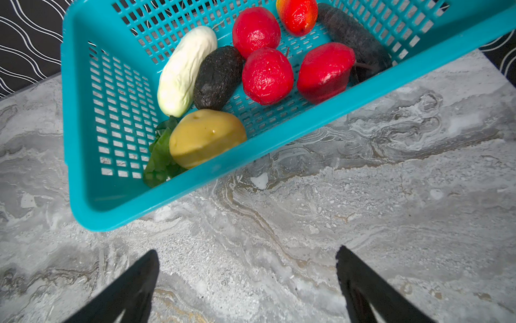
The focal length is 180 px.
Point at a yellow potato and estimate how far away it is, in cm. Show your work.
Location: (208, 131)
Endpoints: (170, 151), (237, 118)
Span in the image = sqrt((237 - 170)^2 + (151 - 118)^2) = 75 px
Real span ≈ 8.0 cm
Depth = focal length * real span / span in the image = 180 * 8.0 / 75 = 19.2 cm
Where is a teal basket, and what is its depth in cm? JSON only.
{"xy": [122, 36], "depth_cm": 24.0}
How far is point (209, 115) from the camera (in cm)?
19.2
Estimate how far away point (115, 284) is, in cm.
7.0
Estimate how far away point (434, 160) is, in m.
0.19
